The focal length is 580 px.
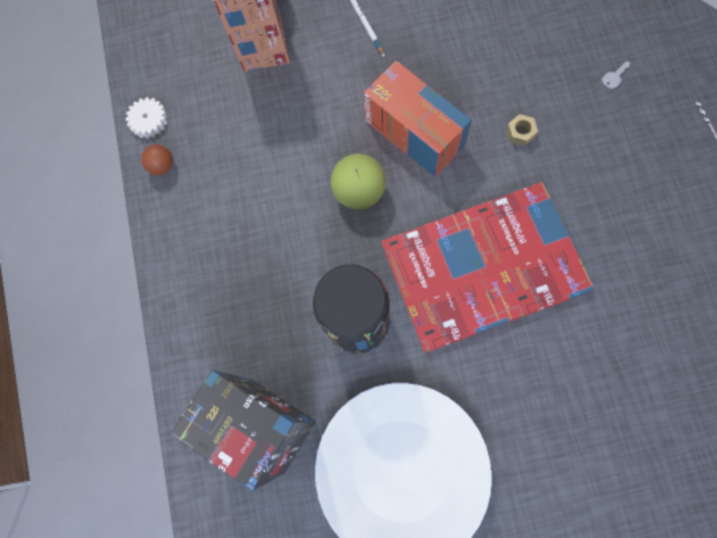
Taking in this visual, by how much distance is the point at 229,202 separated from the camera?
745 mm

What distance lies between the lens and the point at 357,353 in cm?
67.7

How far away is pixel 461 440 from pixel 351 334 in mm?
200

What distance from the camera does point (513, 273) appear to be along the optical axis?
0.69 meters

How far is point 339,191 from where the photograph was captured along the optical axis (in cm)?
68.7

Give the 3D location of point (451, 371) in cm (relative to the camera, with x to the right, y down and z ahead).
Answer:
(10.8, 11.9, 67.7)

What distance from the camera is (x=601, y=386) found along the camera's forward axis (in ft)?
2.18

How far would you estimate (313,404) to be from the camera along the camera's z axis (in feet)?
2.22

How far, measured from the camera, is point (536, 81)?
2.496 ft

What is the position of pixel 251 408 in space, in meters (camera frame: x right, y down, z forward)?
(-0.097, 0.126, 0.524)

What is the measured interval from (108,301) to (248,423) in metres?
1.03

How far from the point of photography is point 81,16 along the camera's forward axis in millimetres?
1621

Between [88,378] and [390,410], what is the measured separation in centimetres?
98.8

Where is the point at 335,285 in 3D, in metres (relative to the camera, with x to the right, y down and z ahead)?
(-0.022, 0.016, 0.562)

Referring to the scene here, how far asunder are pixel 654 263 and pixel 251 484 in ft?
1.71

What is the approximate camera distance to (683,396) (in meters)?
0.66

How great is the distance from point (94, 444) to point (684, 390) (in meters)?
1.22

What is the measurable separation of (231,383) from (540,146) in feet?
1.58
